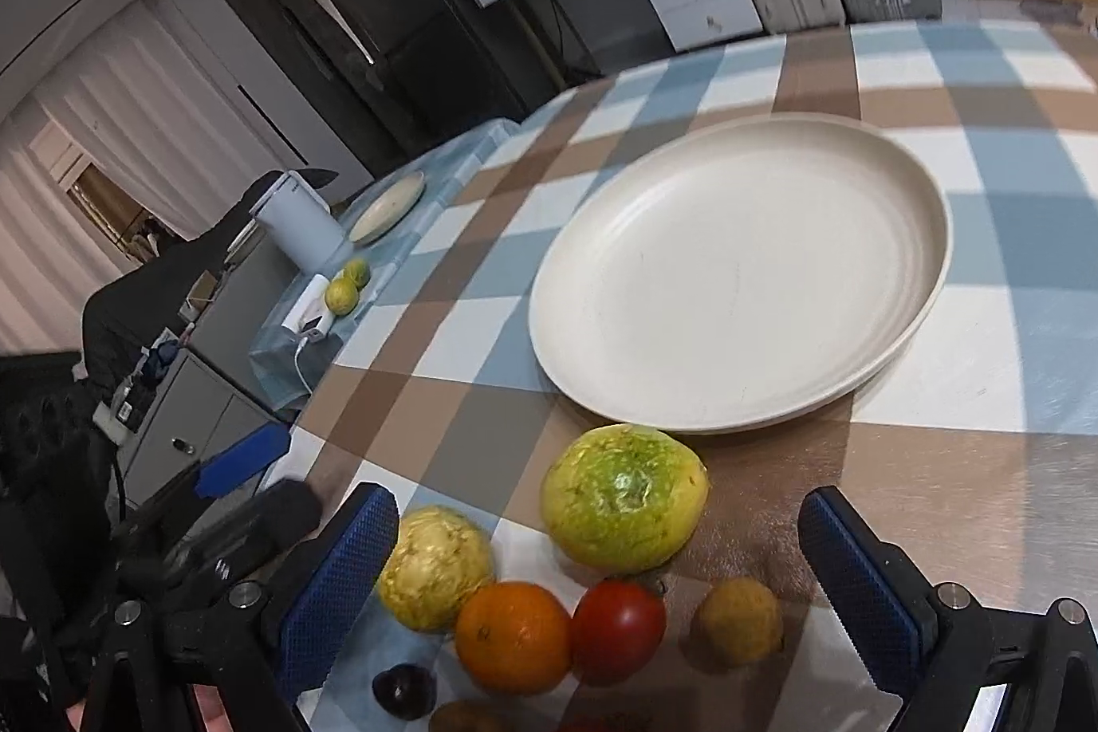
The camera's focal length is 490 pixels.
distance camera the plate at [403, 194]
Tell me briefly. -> About 0.878m from the camera.
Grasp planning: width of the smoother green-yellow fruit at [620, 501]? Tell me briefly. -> I'd estimate 0.046m.
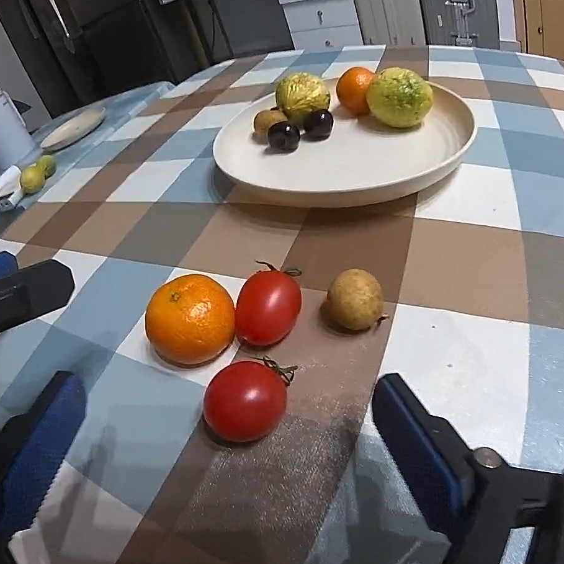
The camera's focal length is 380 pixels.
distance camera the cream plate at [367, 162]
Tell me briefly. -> About 0.244m from the camera.
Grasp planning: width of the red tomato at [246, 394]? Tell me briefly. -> I'd estimate 0.030m.
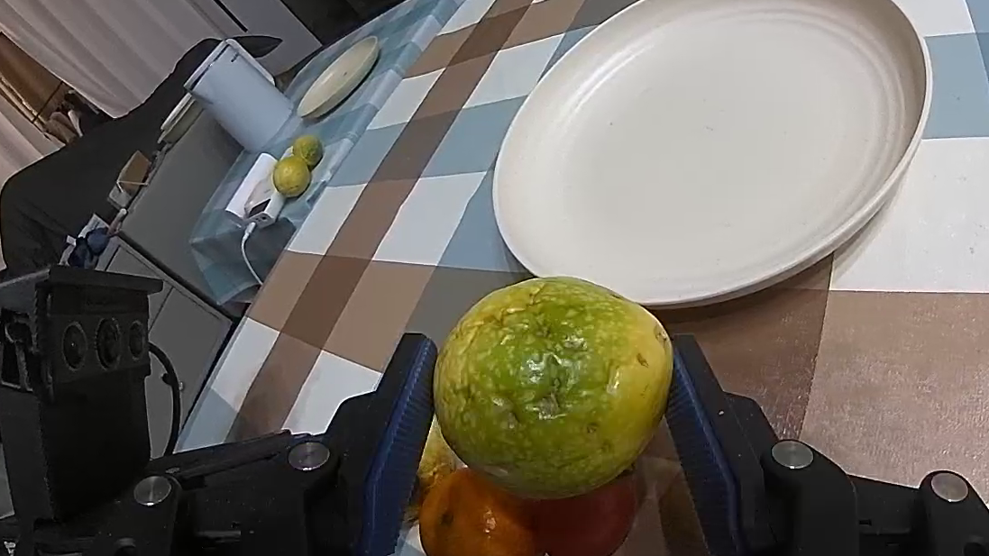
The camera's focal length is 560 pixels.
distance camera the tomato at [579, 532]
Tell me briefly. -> About 0.138m from the camera.
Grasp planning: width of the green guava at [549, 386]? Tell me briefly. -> I'd estimate 0.044m.
